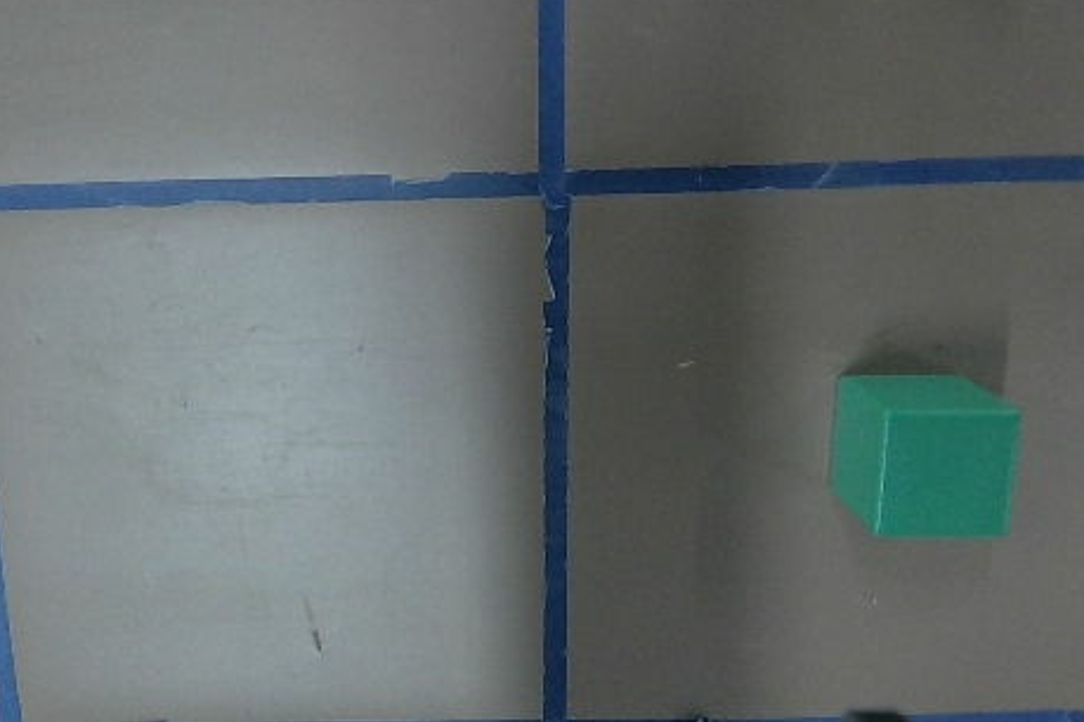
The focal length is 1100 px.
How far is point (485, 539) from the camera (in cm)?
46.1
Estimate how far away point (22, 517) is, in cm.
46.4
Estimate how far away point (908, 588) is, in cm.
46.1
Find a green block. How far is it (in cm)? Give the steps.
Location: (922, 444)
Endpoints: (832, 456), (1016, 456)
Size in the image = 1016 - 832 = 184 px
True size ≈ 6.6 cm
Depth = focal length · true size / size in the image = 1100 · 6.6 / 184 = 39.5 cm
